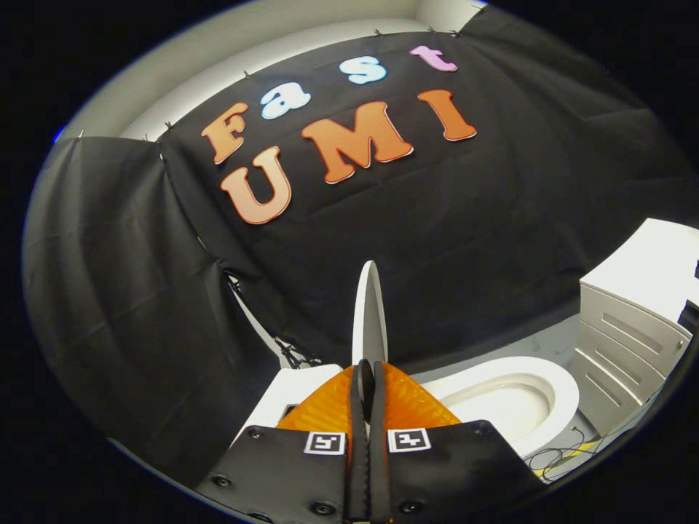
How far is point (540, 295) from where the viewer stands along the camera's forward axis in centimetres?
96.6

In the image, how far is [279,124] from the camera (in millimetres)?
937

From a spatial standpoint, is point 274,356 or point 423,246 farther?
point 274,356

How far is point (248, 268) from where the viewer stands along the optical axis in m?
1.24

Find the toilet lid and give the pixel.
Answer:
[369,309]

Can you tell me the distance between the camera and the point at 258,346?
116.0 cm

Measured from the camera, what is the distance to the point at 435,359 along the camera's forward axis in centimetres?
119.8

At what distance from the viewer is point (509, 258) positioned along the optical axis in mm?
948

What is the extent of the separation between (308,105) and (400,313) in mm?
1261

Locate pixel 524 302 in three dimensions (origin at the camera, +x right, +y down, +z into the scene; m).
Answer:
(0.923, 0.238, 1.001)

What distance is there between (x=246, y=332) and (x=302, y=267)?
0.51 meters

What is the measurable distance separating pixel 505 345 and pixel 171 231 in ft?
6.43

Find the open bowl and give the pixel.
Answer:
(513, 397)

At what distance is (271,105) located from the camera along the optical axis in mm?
917

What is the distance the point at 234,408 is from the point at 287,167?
49.41 inches

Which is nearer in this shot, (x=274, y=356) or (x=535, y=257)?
(x=535, y=257)

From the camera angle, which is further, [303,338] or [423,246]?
[303,338]

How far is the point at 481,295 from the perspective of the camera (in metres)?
1.03

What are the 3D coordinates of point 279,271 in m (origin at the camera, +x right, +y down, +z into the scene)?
(-0.360, 0.056, 1.197)
